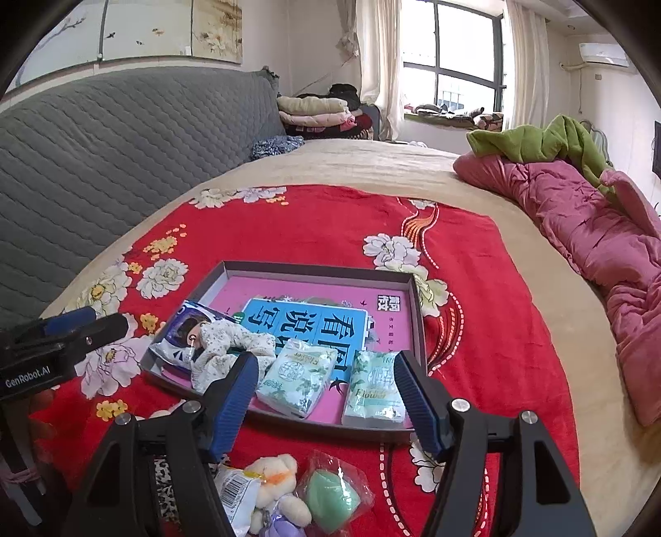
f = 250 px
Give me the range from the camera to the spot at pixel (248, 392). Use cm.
10.0 centimetres

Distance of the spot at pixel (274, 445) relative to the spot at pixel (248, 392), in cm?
13.7 centimetres

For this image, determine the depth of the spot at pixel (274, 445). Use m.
0.195 metres

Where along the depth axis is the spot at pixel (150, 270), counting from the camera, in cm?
39.8 centimetres

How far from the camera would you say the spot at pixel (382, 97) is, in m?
1.917 metres

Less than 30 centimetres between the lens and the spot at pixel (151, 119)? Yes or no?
no

